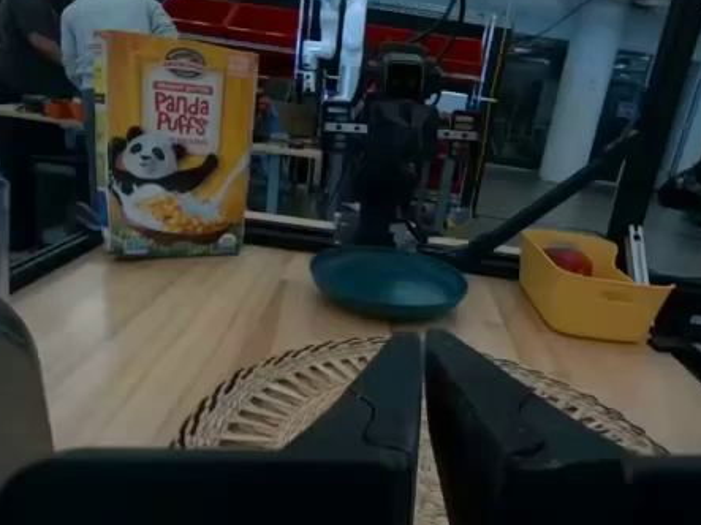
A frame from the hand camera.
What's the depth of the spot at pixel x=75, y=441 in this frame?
0.345 m
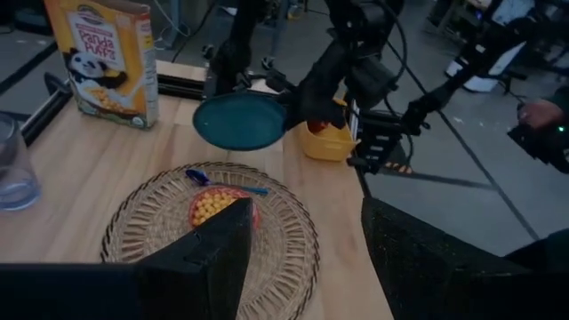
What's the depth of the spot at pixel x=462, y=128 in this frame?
3.025 m
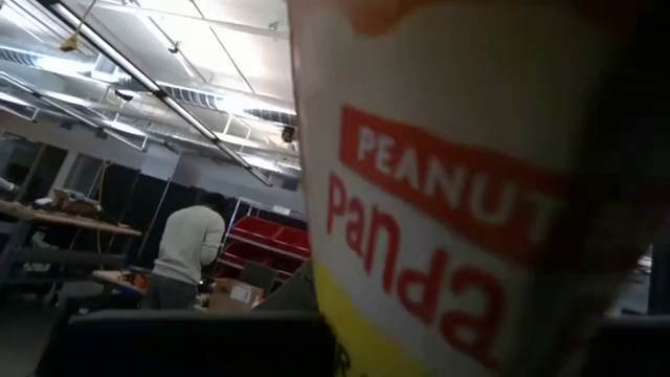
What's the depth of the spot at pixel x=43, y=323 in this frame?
2.949 m
